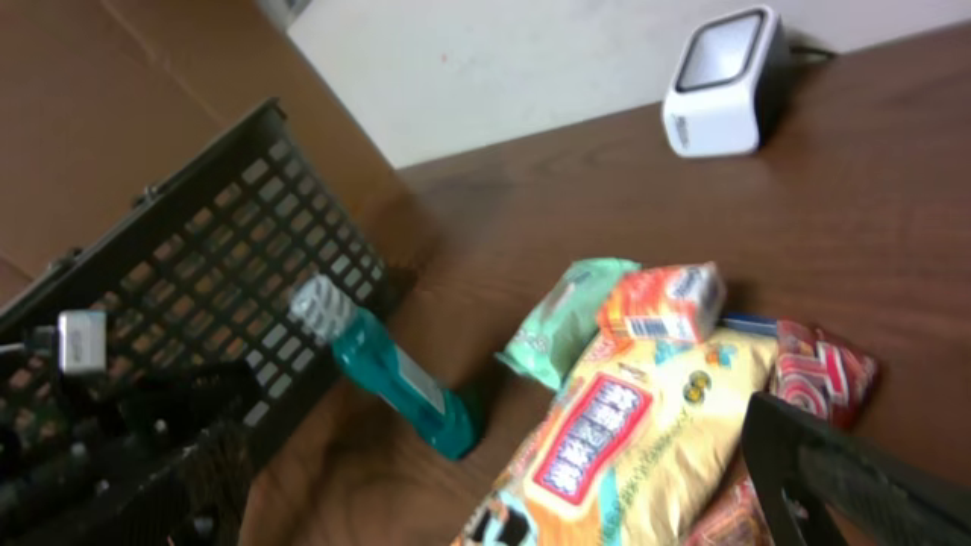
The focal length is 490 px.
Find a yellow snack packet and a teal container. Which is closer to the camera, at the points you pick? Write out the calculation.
Yellow snack packet: at (609, 480), depth ~ 25.7 cm
Teal container: at (345, 326), depth ~ 32.8 cm
Compare the depths: 25.7 < 32.8
Closer: yellow snack packet
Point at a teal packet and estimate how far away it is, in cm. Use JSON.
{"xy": [557, 328], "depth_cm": 36.5}
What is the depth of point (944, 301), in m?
0.266
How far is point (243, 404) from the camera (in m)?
0.337
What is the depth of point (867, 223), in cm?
32.6
